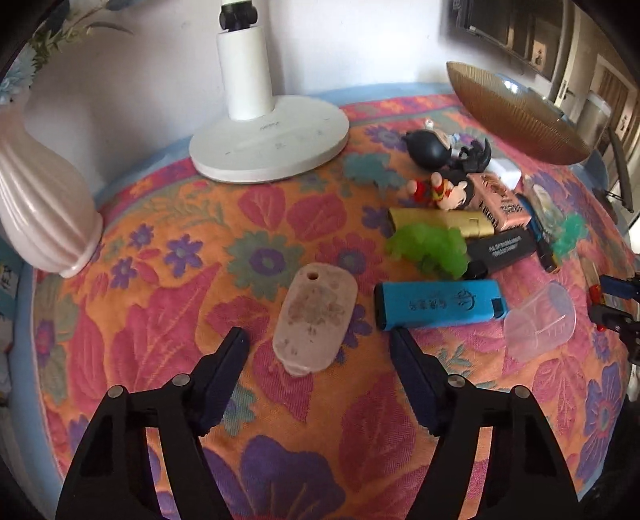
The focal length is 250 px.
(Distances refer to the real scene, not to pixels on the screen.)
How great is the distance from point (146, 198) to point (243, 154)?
9.8 cm

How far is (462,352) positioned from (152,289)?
18.9 centimetres

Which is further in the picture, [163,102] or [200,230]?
[163,102]

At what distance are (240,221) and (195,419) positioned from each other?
128 mm

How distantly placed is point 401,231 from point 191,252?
0.434 ft

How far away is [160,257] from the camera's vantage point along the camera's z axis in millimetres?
144

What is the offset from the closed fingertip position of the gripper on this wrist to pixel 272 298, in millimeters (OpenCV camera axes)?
(-24, -18, 1)

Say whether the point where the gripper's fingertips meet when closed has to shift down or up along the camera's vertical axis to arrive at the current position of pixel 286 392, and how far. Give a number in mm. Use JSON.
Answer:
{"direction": "down", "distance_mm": 25}

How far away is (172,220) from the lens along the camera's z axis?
0.161 meters

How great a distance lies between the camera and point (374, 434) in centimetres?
9.4

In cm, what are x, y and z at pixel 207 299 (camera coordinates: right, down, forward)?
(-6.3, 1.8, 13.1)

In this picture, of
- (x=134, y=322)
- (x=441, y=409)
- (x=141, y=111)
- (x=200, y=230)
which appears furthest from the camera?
(x=141, y=111)

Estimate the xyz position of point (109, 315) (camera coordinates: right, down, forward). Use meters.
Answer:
(-0.142, 0.033, 0.120)

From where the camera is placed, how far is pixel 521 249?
133mm

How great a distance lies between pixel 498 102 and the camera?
0.573 feet

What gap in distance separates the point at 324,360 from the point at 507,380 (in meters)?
0.110

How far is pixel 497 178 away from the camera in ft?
0.536

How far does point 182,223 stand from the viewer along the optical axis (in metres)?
0.159

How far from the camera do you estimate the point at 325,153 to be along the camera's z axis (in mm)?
182

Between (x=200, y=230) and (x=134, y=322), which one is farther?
(x=200, y=230)

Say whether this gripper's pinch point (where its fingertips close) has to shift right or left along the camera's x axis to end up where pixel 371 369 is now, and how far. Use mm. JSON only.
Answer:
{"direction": "right", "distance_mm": 27}

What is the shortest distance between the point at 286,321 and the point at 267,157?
0.425 ft

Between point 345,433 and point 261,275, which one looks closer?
point 345,433

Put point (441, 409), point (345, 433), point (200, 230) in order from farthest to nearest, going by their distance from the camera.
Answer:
point (200, 230), point (345, 433), point (441, 409)

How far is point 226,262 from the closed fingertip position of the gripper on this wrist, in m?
0.068

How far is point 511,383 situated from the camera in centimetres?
9.8

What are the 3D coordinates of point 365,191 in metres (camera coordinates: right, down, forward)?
(0.036, -0.056, 0.174)
